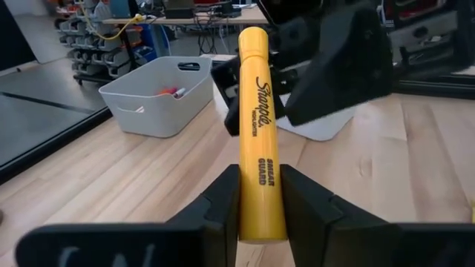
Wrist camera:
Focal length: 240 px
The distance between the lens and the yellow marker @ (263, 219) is 87 millimeters.
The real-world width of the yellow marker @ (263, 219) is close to 17 millimeters.
